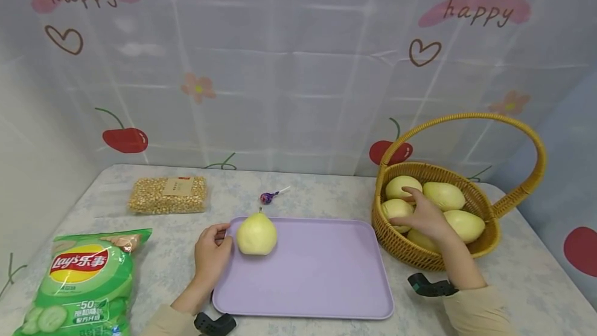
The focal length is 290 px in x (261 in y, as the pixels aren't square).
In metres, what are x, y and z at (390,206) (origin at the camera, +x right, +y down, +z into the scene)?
(0.178, 0.085, 0.567)

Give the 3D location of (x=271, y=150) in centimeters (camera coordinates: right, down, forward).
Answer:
(-6.8, -4.5, 70.4)

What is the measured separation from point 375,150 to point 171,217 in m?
0.489

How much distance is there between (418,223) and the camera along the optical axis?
489 mm

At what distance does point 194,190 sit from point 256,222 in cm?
18.6

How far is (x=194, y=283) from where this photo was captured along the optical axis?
1.427 ft

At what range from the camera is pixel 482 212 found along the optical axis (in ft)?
1.938

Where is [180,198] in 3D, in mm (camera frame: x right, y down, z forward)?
(-248, 72, 585)

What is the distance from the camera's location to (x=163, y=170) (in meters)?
0.710

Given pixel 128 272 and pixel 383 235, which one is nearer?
pixel 128 272

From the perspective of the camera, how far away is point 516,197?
0.532m

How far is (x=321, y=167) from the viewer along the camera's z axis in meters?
0.741

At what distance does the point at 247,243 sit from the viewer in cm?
49.9

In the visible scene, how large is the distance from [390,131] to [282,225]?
0.326m

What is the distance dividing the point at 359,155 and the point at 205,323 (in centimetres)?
50.0

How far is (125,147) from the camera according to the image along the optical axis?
67.5 cm

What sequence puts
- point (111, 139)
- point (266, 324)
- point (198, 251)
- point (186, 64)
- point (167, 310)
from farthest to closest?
point (111, 139), point (186, 64), point (198, 251), point (266, 324), point (167, 310)

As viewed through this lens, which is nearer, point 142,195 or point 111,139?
point 142,195

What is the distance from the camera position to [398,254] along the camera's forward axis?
0.541 meters

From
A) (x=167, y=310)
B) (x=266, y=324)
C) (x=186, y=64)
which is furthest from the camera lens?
(x=186, y=64)

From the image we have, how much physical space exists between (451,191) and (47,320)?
73.3 centimetres

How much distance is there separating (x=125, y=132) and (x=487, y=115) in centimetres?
70.7

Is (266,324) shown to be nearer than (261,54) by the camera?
Yes
